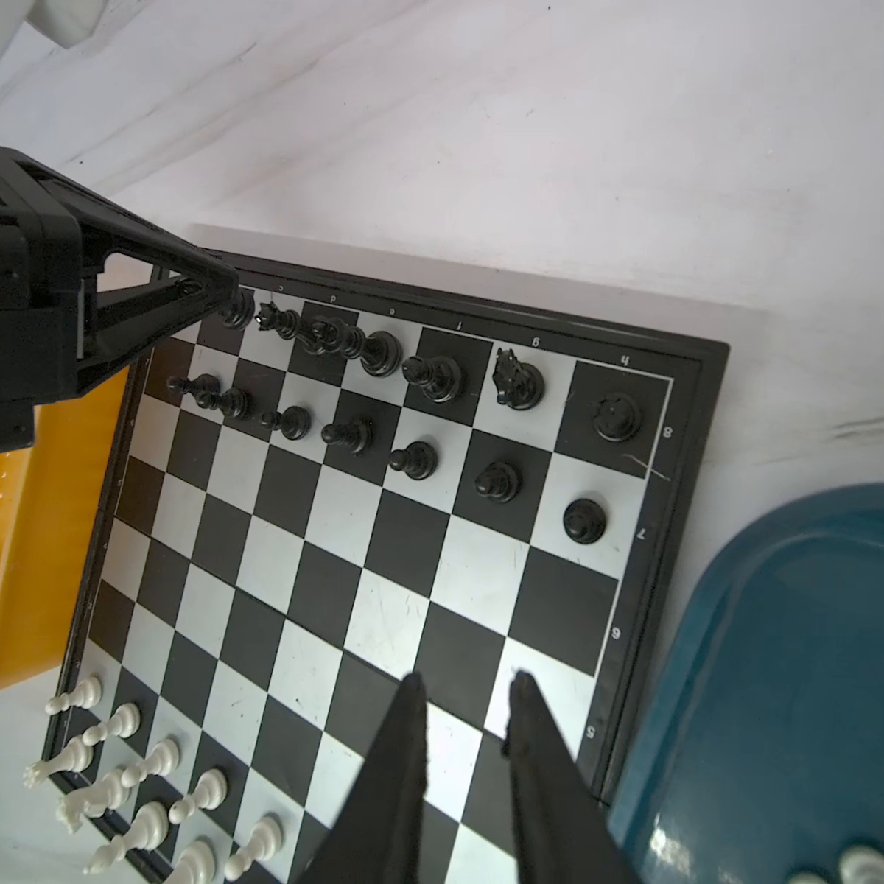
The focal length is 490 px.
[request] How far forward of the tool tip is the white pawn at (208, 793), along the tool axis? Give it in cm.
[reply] 7.8 cm
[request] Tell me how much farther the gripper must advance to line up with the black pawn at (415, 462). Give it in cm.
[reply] 11.2 cm
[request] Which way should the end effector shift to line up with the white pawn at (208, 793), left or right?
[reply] left
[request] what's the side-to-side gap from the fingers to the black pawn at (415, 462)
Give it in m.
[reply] 0.017 m to the left
